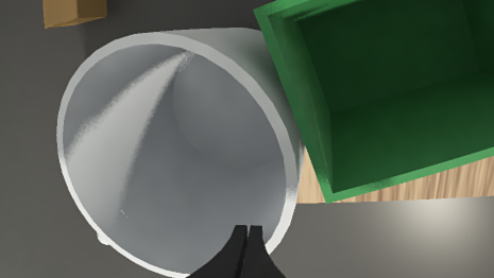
<question>At what distance from the camera does the bin at (431, 63) appear? (Unit: cm) Use a full sentence.</question>
<answer>From the lens, the bin at (431, 63) is about 14.8 cm away.</answer>
<question>How far ahead along the tool axis is the mug at (181, 144) from the TCP? (Unit: cm) Use a full sentence.</question>
<answer>The remaining forward travel before the fingers are even with the mug at (181, 144) is 8.5 cm.</answer>
<question>Left/right offset of the bin at (431, 63) with respect to the end effector? (Unit: cm) Use a full sentence.</question>
<answer>To line the gripper up with the bin at (431, 63), it needs to move 8.7 cm to the right.</answer>
<question>What's the planar correction from the current tool axis to the point at (58, 132)? (Unit: cm) Use a full sentence.</question>
<answer>The alignment correction needed for the point at (58, 132) in the gripper frame is 6.4 cm to the left and 3.2 cm up.</answer>
